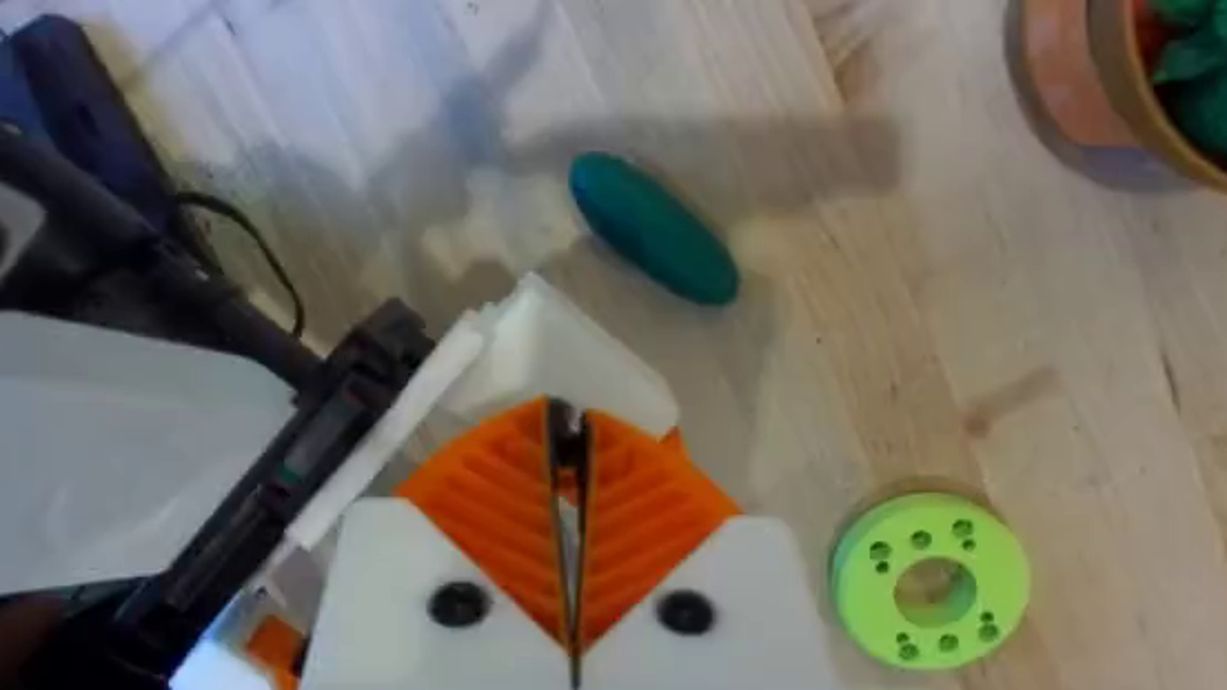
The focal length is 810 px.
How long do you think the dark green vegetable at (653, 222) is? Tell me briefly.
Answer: That's around 9.1 cm.
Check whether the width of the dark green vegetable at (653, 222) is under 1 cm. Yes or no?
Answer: No.
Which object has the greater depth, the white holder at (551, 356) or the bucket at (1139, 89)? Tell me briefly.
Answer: The bucket, it's more distant.
